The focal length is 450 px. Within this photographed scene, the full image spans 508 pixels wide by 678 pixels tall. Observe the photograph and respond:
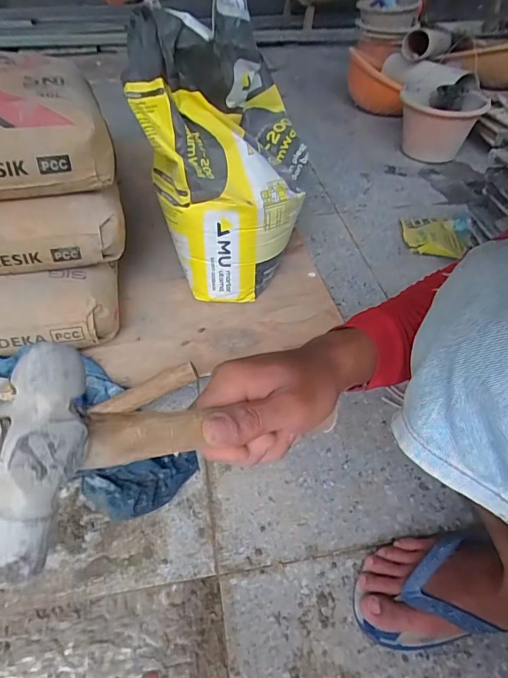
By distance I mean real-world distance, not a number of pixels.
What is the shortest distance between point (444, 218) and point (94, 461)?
1.06m

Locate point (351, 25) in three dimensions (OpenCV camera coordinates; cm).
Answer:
(49.7, -160.0, 227.6)

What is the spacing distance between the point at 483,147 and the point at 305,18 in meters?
1.51

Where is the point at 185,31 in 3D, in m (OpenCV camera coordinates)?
(-0.107, -0.479, 0.694)

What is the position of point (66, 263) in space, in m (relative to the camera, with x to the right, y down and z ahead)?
(-0.303, -0.122, 0.721)

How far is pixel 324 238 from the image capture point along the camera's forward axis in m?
1.04

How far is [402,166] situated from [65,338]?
1066mm

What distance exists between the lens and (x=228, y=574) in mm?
549

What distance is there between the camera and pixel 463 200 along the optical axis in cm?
116.4

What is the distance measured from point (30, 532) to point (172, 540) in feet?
1.43

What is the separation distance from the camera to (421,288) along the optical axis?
44.8 centimetres

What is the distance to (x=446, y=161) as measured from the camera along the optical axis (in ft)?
4.35

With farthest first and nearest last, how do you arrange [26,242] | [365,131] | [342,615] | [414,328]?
[365,131] > [26,242] > [342,615] > [414,328]

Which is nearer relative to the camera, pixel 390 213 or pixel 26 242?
pixel 26 242

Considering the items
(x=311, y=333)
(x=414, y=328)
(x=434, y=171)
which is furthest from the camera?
(x=434, y=171)

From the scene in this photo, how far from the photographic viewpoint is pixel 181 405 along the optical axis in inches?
28.56

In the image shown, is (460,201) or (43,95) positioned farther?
(460,201)

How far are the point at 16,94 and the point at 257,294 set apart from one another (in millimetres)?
507

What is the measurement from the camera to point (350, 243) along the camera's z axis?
104.1 cm

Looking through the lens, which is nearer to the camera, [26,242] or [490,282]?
[490,282]

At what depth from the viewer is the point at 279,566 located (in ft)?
1.82

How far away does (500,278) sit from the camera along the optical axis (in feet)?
0.81

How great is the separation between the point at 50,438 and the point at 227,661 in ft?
1.46
